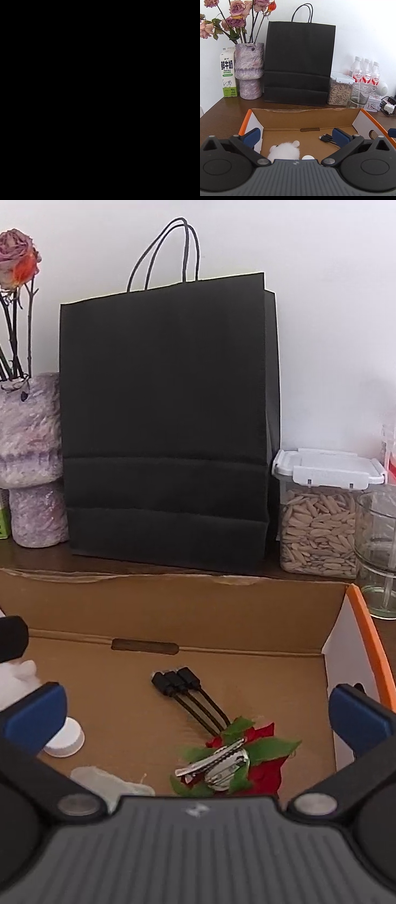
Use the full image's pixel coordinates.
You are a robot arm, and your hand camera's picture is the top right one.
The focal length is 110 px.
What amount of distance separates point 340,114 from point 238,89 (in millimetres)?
456

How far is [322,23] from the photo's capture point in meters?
0.425

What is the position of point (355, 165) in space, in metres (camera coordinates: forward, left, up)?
(0.050, -0.033, -0.039)

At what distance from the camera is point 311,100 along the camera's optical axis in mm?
454

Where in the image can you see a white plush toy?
(285, 150)

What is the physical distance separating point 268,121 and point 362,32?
579 mm

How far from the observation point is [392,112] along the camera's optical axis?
17.51 inches

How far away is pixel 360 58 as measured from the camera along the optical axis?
0.450 meters

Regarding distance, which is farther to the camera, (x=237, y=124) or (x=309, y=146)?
(x=237, y=124)

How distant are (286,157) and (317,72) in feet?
1.056

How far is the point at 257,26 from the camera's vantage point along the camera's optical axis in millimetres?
421

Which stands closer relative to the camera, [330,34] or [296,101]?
[330,34]

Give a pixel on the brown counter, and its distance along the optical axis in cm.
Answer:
[222, 114], 33.8 cm

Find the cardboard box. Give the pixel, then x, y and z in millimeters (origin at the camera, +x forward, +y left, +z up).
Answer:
[309, 119], at (303, -31, -58)

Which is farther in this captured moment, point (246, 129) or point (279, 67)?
point (279, 67)

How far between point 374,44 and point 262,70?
58.5cm

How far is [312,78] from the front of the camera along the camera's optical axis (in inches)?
16.51

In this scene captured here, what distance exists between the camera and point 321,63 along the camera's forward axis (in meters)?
0.394

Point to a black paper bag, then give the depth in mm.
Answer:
(299, 64), 404 mm

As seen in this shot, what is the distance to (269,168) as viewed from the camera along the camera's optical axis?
0.051 m

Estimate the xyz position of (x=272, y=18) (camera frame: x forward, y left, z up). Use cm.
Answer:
(41.1, 11.6, 36.2)
